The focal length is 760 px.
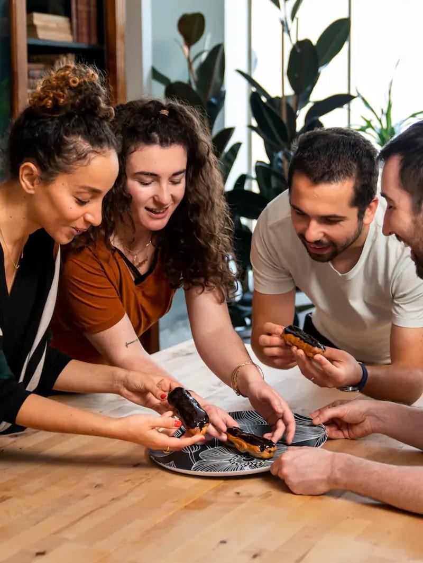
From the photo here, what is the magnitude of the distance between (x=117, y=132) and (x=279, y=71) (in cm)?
351

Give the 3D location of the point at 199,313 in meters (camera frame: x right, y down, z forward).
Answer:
(-0.04, 0.10, 2.26)

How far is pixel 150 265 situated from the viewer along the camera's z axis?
2.27 meters

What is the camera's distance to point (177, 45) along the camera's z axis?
459 cm

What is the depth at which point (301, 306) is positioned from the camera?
169 inches

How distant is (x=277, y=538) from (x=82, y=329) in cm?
99

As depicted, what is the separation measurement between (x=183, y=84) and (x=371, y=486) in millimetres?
3075

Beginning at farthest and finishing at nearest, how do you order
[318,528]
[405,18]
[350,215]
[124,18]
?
[405,18] → [124,18] → [350,215] → [318,528]

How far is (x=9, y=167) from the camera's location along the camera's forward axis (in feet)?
5.70

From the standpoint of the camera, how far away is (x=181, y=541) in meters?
1.34

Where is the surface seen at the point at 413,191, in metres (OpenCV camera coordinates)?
(0.46, -0.21, 1.73)

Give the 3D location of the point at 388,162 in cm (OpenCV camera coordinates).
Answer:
(42, -28, 179)

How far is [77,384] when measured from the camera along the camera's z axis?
1.96 meters

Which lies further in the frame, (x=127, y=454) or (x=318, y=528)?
(x=127, y=454)

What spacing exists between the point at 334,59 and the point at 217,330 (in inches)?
135

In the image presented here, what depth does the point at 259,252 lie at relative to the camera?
7.72 feet

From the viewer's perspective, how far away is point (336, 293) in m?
2.29

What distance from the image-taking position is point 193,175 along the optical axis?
2201mm

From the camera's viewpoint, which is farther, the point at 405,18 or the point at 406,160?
the point at 405,18

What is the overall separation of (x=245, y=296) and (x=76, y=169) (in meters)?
2.79

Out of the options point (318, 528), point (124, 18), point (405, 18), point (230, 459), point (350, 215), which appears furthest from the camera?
point (405, 18)

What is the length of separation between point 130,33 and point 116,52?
42 centimetres

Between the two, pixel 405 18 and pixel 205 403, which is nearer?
pixel 205 403
